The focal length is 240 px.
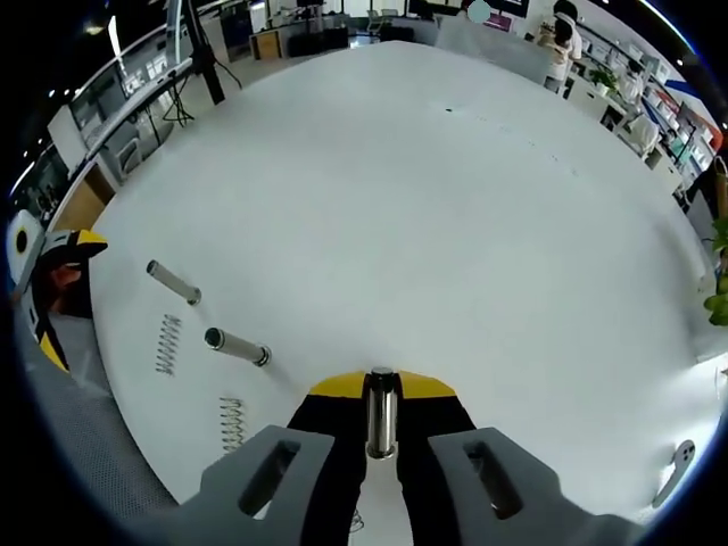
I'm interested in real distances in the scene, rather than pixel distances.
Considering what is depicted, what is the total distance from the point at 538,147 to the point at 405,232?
0.941 ft

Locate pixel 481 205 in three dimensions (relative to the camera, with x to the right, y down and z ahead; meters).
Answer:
(0.102, -0.060, 0.207)

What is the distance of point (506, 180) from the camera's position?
22.7 cm

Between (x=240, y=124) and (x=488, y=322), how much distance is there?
44.2cm

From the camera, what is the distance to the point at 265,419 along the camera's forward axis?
0.414 ft

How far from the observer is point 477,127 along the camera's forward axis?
0.922ft

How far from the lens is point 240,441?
11.6 cm

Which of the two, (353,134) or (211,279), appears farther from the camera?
(353,134)

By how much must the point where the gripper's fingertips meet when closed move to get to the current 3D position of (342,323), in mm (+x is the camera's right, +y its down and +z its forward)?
(-25, -25, 33)

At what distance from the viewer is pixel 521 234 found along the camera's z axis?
19.2 centimetres

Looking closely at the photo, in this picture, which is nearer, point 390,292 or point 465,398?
point 465,398

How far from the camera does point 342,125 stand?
0.276m

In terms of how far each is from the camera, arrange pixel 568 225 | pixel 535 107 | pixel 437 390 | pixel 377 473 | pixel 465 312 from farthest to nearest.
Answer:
pixel 535 107, pixel 568 225, pixel 465 312, pixel 377 473, pixel 437 390

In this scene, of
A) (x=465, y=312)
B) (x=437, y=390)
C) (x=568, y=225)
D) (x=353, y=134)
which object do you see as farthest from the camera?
(x=353, y=134)

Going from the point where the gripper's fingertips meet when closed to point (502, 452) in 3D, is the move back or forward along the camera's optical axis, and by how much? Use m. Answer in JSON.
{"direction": "back", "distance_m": 0.082}

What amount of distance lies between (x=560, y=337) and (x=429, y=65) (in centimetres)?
66.0

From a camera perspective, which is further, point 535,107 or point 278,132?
point 535,107

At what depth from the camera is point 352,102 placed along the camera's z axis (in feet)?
1.028

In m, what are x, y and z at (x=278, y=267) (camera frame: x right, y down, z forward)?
(-0.075, -0.001, 0.179)

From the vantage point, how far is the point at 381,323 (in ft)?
0.520

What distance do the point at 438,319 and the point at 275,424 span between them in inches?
5.23

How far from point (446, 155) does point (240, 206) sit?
0.229 meters

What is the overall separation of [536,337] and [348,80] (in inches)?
20.38

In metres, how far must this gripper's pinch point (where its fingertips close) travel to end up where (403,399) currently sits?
0.046

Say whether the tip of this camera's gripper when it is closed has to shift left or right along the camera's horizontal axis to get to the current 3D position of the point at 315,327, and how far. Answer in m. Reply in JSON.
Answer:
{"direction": "left", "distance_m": 0.043}

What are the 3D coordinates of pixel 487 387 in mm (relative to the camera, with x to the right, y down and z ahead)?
(76, 80, 135)

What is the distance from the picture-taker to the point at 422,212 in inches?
7.97
